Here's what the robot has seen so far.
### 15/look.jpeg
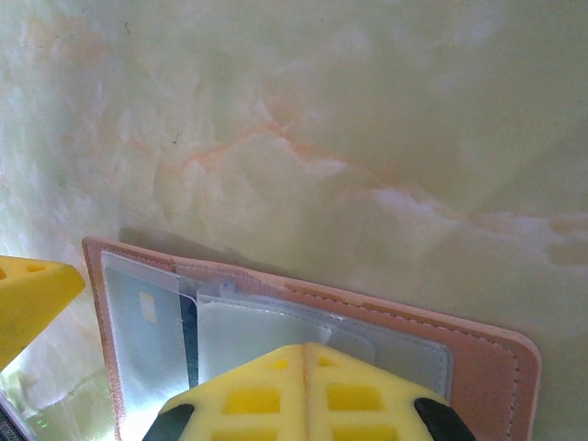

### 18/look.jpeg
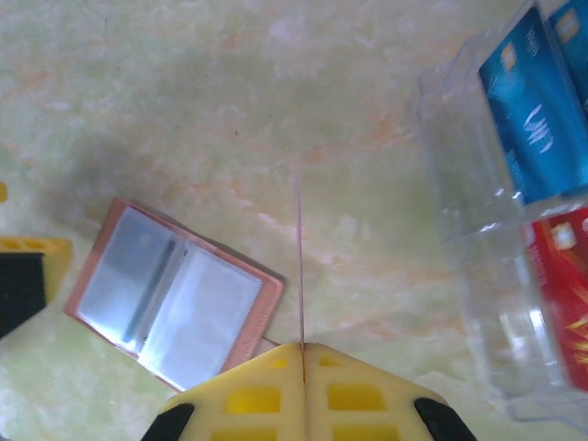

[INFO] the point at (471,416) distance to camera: 21.1 cm
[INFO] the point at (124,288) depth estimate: 28.1 cm
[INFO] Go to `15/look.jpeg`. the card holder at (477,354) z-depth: 7.4 cm
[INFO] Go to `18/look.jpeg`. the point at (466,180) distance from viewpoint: 23.0 cm
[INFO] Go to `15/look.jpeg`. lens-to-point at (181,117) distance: 11.2 cm
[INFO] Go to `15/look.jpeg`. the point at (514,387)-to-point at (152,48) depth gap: 4.3 cm
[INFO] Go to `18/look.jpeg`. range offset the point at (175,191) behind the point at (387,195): 4.2 cm
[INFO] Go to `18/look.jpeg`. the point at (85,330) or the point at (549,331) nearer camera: the point at (549,331)
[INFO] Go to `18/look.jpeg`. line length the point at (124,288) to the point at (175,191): 8.6 cm
